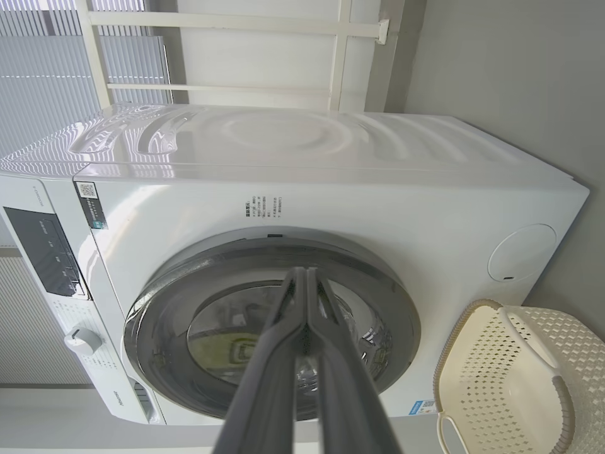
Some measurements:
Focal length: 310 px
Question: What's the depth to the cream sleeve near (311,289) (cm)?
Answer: I can't answer that: there isn't a cream sleeve in the photo.

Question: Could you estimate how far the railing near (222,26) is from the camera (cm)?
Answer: 96.2 cm

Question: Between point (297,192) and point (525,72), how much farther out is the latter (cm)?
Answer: 16.9 cm

